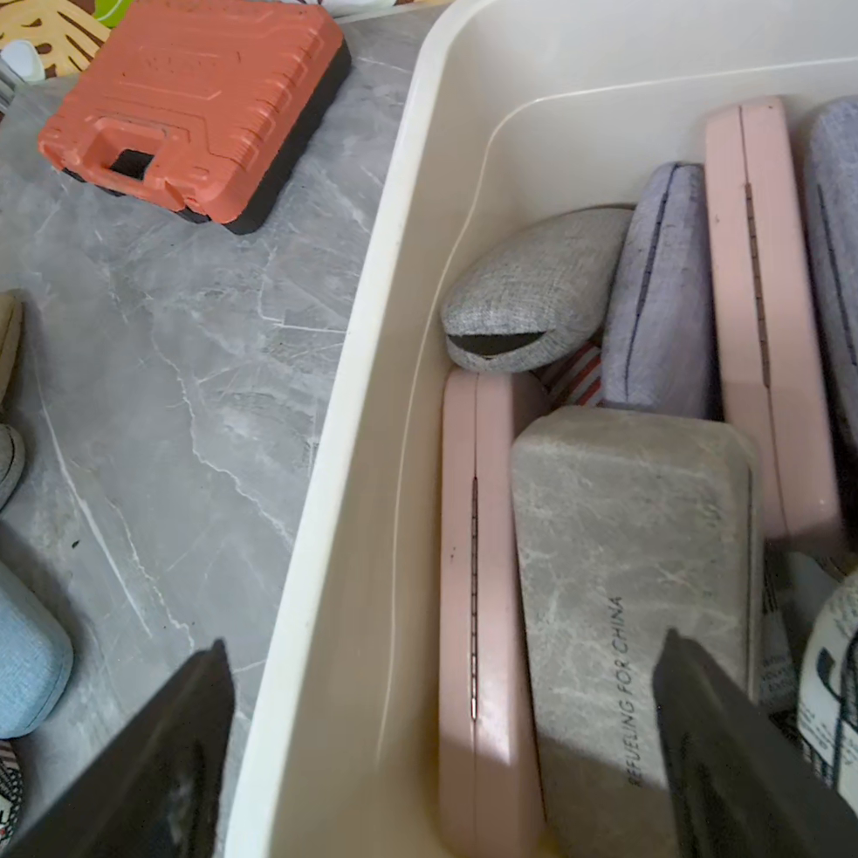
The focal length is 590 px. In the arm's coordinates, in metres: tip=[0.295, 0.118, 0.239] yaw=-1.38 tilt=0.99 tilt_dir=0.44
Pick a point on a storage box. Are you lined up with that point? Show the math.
Storage box: pixel (426, 189)
Going straight down, the gripper lands at: (553, 681)
Offset right in the picture ≈ -0.022 m
Offset up in the picture ≈ 0.150 m
Picture right, in the arm's axes = (cos(yaw), sin(yaw)) = (cos(-1.38), sin(-1.38)) = (0.190, -0.982)
Picture up, in the arm's axes = (-sin(yaw), cos(yaw)) = (0.982, 0.190)
Move = offset right * picture right + offset up * picture up = -0.022 * (0.190, -0.982) + 0.150 * (0.982, 0.190) = (0.143, 0.050) m
New position = tip + move = (0.295, 0.118) + (0.143, 0.050) = (0.438, 0.168) m
Length of the move = sqrt(0.143^2 + 0.050^2) = 0.151 m
Lined up (within 0.02 m)? 0.151 >= 0.02, so no
